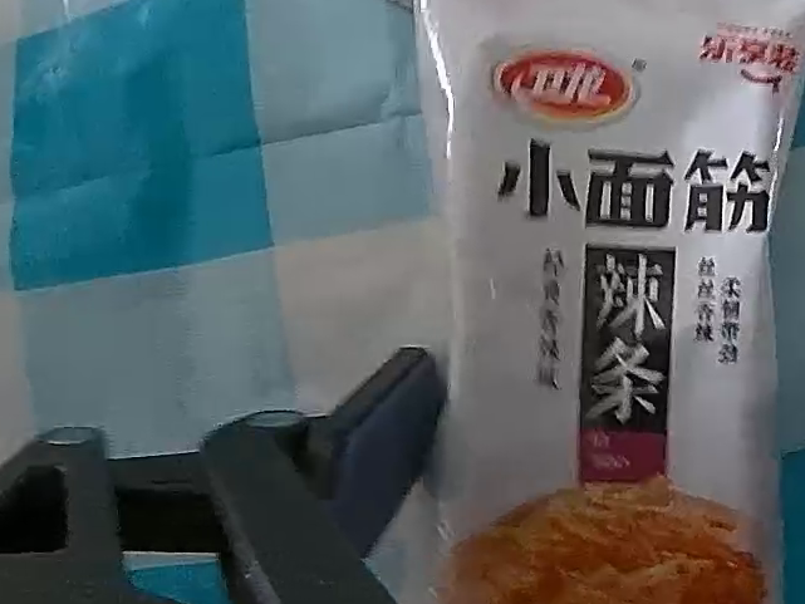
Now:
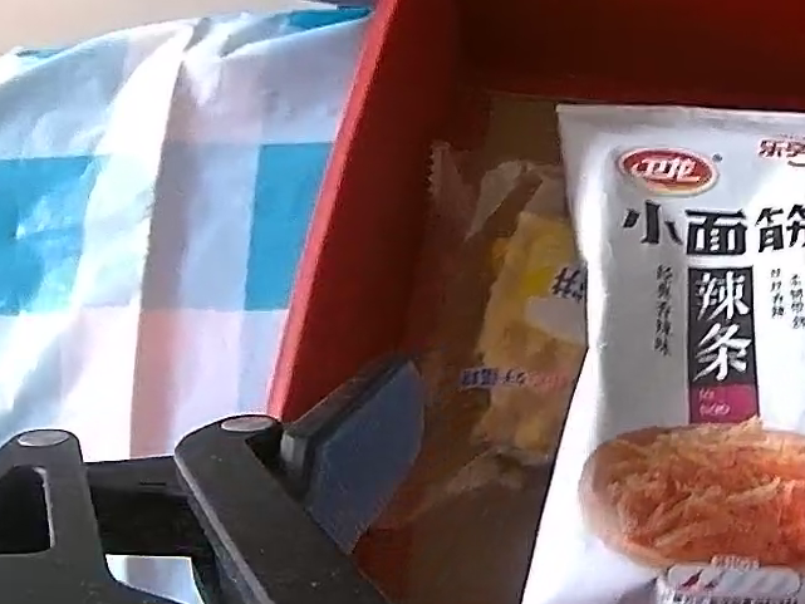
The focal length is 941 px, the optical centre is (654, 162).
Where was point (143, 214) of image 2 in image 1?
out of view
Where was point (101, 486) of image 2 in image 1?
on the gripper
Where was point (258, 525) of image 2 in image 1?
on the gripper
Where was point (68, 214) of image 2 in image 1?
out of view
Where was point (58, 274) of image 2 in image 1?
out of view
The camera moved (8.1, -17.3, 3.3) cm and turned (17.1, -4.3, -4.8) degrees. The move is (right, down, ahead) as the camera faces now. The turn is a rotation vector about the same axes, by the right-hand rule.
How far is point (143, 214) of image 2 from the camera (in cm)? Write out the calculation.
In image 1: out of view, so can't triangulate
Depth: about 24.7 cm
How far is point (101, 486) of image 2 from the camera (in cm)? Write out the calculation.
In image 1: it moves with the camera, so can't triangulate
Depth: about 8.2 cm
